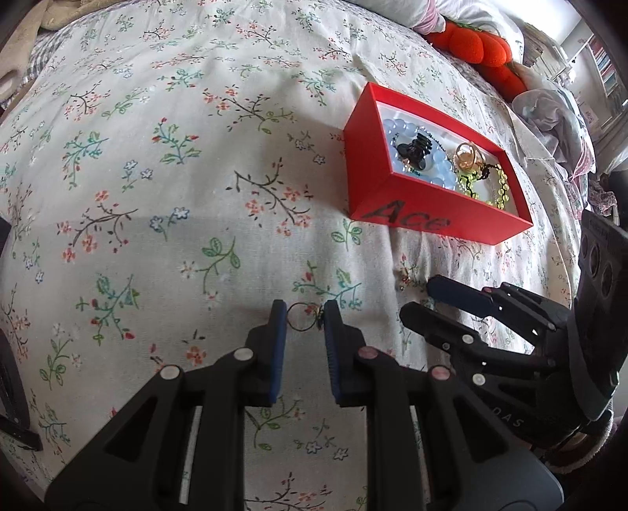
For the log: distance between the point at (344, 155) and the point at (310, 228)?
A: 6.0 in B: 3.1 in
B

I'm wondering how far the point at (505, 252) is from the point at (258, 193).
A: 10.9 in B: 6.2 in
A

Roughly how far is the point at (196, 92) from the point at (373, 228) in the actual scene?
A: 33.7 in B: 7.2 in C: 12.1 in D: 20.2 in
B

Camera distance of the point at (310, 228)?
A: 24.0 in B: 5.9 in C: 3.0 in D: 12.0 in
B

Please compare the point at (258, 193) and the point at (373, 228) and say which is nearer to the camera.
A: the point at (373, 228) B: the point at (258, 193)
B

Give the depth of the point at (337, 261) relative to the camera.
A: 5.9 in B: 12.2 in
A

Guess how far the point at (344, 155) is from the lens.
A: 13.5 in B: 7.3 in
B

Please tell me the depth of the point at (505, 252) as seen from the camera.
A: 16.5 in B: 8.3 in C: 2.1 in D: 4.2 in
B

